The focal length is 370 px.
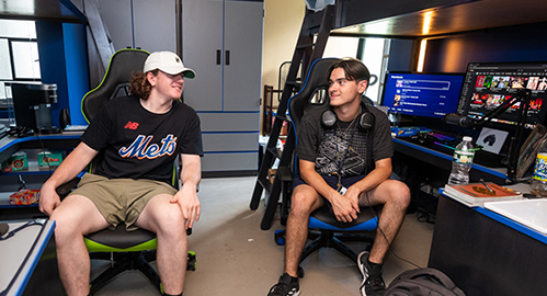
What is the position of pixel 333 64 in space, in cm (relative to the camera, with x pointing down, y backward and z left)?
(-53, -251, -37)

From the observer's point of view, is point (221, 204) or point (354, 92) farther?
point (221, 204)

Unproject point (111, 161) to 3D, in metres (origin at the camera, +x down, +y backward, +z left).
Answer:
(0.07, -1.90, 0.87)

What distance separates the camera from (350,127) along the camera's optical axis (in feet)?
7.56

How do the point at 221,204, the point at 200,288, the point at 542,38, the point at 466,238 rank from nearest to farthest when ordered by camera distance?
the point at 466,238
the point at 200,288
the point at 542,38
the point at 221,204

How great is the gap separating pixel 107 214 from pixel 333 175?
1.30 metres

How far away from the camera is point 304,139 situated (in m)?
2.25

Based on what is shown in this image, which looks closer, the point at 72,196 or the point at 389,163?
the point at 72,196

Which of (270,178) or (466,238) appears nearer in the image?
(466,238)

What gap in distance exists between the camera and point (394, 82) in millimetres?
3437

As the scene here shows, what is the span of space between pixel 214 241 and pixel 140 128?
106 cm

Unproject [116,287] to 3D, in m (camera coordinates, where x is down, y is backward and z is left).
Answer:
(0.78, -1.93, 0.87)

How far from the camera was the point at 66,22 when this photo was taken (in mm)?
2861

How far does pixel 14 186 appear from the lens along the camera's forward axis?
315 cm

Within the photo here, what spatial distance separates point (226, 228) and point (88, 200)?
137 centimetres

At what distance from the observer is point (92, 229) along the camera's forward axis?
1559mm

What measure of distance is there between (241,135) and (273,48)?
2045 millimetres

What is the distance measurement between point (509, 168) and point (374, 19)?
1056 millimetres

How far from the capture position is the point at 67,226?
1.45 metres

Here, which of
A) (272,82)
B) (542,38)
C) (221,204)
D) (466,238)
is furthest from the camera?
(272,82)

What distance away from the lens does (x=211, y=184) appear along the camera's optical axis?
3.99 metres

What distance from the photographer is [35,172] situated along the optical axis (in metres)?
2.66

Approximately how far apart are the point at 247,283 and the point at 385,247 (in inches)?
30.8
